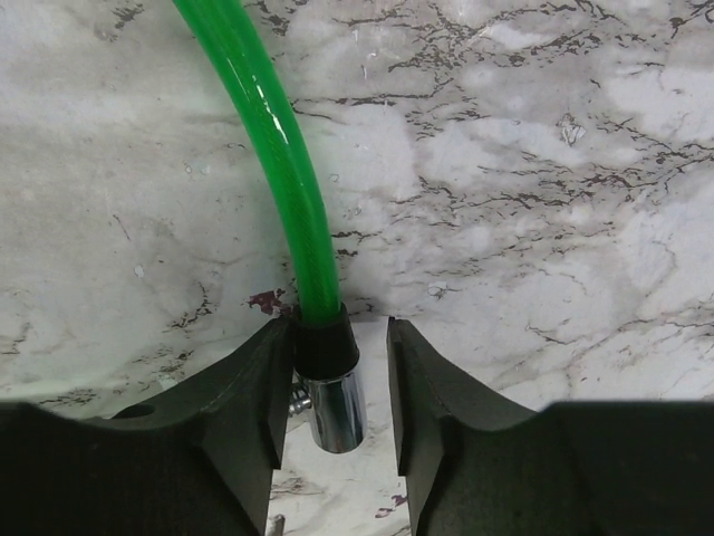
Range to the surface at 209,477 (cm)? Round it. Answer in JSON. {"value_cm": 6}
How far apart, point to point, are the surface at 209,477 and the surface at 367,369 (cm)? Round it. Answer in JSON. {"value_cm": 11}
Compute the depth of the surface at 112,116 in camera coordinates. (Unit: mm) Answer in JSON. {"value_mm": 110}
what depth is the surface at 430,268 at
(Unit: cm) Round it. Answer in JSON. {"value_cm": 16}
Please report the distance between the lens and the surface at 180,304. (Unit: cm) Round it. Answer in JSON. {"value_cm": 14}
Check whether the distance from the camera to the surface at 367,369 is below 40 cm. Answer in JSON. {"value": true}
